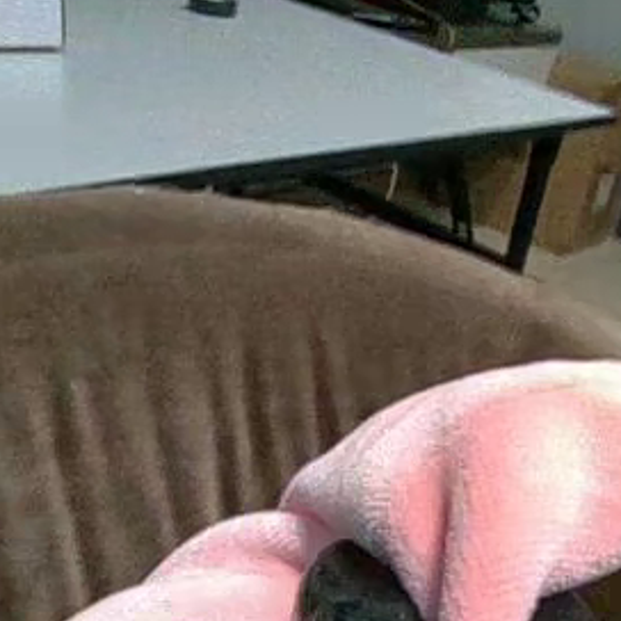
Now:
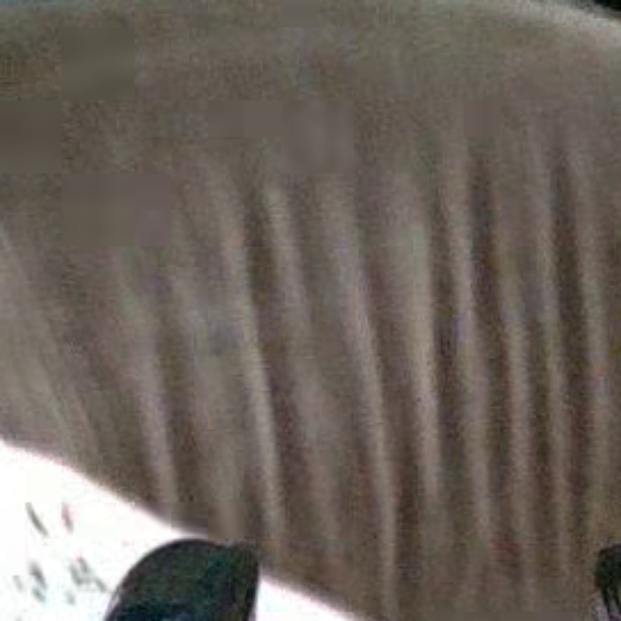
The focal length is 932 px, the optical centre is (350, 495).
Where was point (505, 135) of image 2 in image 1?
[271, 324]
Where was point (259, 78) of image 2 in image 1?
[62, 288]
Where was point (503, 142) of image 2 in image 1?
[269, 329]
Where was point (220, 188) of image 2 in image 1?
[29, 378]
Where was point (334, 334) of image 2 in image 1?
[132, 489]
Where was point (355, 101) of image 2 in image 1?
[143, 302]
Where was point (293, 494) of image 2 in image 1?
out of view
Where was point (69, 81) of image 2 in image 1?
out of view
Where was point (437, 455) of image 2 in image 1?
hidden
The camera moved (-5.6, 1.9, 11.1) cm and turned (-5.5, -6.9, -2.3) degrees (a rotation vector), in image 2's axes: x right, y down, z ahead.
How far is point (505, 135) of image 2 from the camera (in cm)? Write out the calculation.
Same point in image 1: (271, 324)
Lens distortion: small
With the camera's turn undone = (271, 324) rotated by (5.5, 6.9, 2.3) degrees = (392, 229)
Parallax in x = 392 - 505 = -113 px
Pixels from centre = 392 - 350 = 42 px
Depth = (focal length · move right - pixels from centre · move ahead) / parallax = (932 · (-5.6) - 42 · 11.1) / (-113) = (-5219.2 - 466.2) / (-113) = -5685.4 / (-113) = 50.3 cm
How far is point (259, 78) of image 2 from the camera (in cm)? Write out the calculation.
Same point in image 1: (62, 288)
Lens distortion: small
With the camera's turn undone = (62, 288) rotated by (5.5, 6.9, 2.3) degrees = (185, 190)
Parallax in y = 190 - 78 = 112 px
Pixels from centre = 190 - 495 = -305 px
Depth = (focal length · move down - pixels from centre · move ahead) / parallax = (932 · 1.9 - (-305) · 11.1) / 112 = (1770.8 - (-3385.5)) / 112 = 5156.3 / 112 = 46.0 cm
